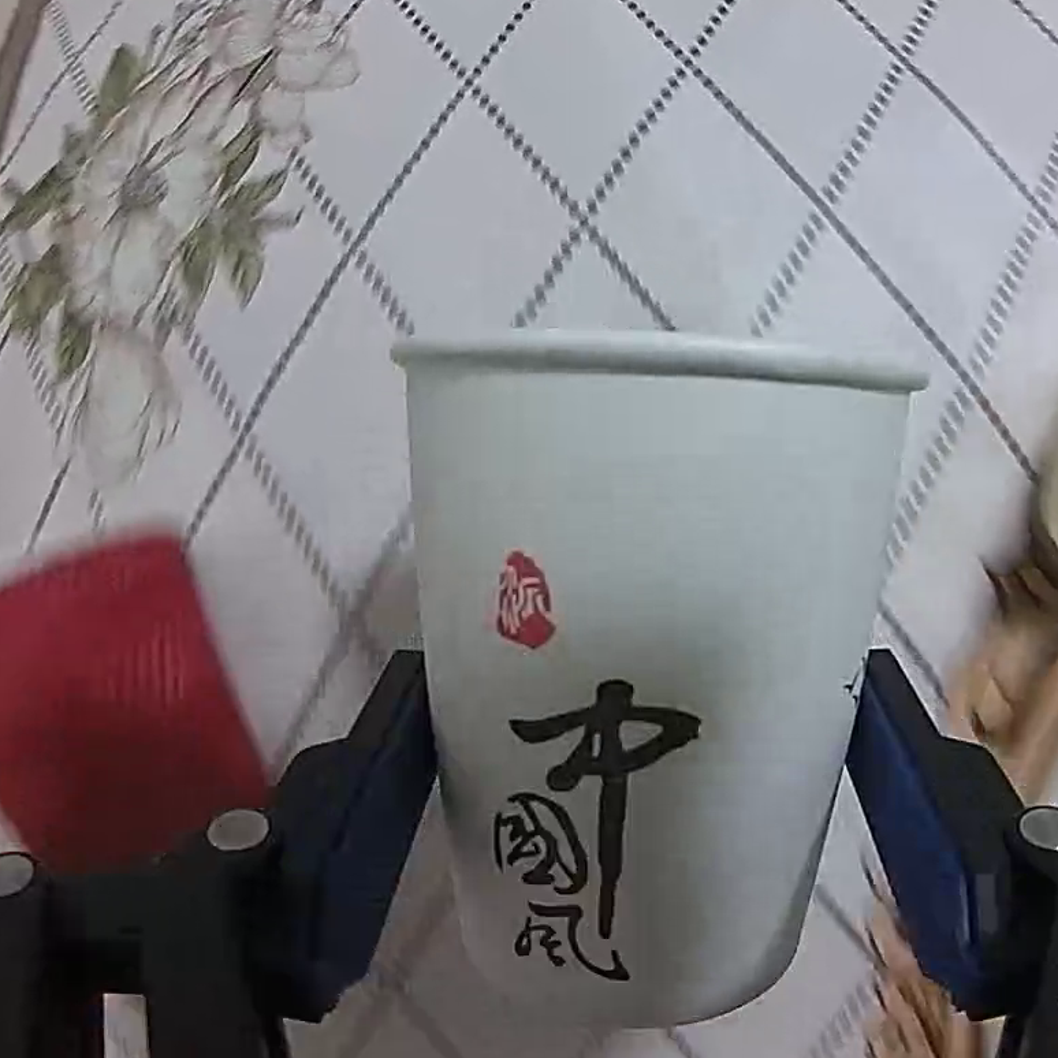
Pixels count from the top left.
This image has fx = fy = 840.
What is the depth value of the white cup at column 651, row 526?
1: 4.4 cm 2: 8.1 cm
2: 8.1 cm

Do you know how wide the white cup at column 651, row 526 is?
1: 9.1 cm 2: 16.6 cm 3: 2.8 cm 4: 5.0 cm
4: 5.0 cm

